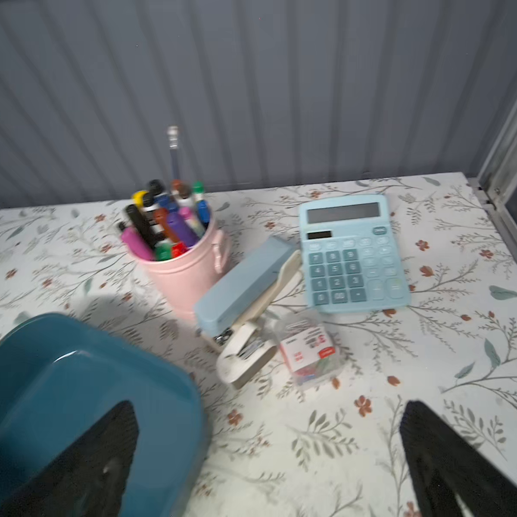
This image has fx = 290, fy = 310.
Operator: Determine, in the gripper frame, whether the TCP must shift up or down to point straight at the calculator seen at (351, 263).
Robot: Down.
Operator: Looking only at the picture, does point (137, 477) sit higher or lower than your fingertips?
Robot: Lower.
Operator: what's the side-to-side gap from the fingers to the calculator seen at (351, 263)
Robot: Right 9.1 centimeters.
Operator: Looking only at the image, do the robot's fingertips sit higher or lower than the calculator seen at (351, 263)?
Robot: Lower.
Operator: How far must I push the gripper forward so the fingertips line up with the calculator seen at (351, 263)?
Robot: 25.3 centimeters.
